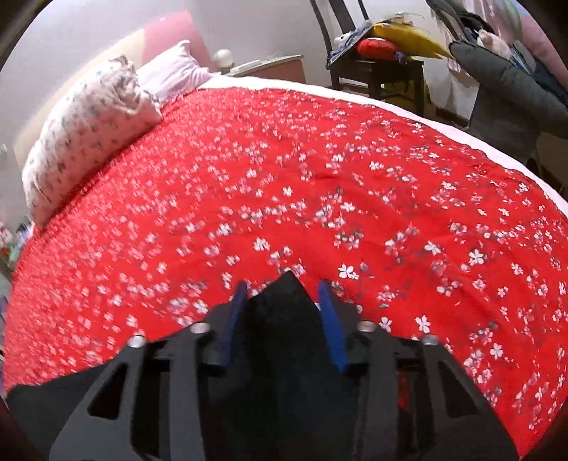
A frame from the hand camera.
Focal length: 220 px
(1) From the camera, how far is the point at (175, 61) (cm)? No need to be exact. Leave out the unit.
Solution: 80
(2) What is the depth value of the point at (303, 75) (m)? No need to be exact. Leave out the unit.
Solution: 1.11
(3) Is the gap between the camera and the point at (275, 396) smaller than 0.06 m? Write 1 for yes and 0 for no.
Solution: 0
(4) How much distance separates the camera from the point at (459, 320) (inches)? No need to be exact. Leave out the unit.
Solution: 3
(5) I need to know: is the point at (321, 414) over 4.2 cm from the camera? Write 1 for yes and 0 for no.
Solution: 1
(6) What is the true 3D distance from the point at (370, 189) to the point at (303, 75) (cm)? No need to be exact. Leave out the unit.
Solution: 134
